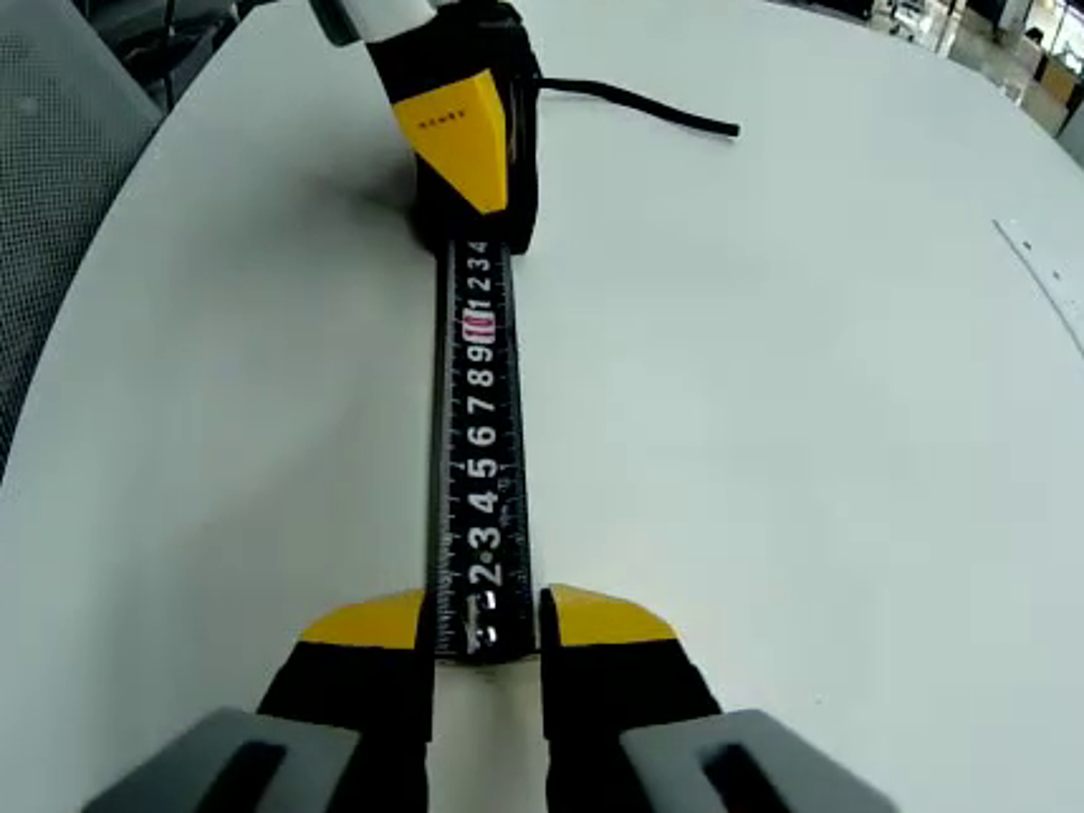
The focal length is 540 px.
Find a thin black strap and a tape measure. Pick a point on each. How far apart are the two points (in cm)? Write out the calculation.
Thin black strap: pixel (605, 92), depth ≈ 29.5 cm
Tape measure: pixel (481, 521), depth ≈ 12.8 cm
Offset in the image plane ≈ 20.7 cm
Depth offset = 29.5 − 12.8 = 16.7 cm
Straight-line distance = √(offset in the image plane² + depth offset²) = √(20.7² + 16.7²) = 26.6 cm
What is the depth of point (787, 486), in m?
0.150
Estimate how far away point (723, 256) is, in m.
0.214
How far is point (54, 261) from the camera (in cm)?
21.9
